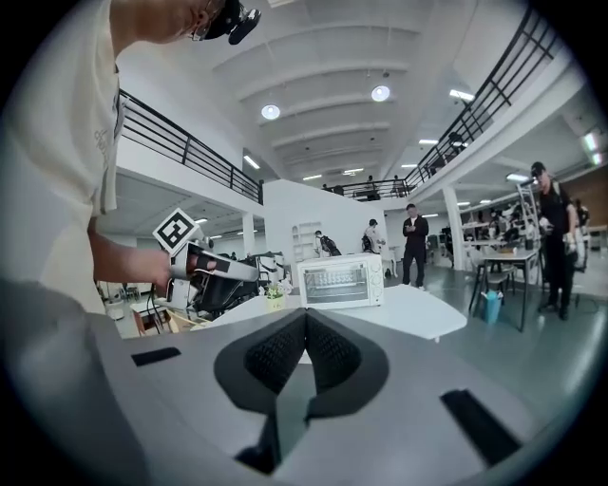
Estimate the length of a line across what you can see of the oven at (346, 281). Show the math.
Physical size ≈ 41.2 cm
Edges: (299, 287), (383, 277)
Size in pixels = sqrt((383 - 299)^2 + (287 - 277)^2) = 85 px
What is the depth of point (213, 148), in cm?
291.4
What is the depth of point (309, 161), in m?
7.131
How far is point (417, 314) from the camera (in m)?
0.474
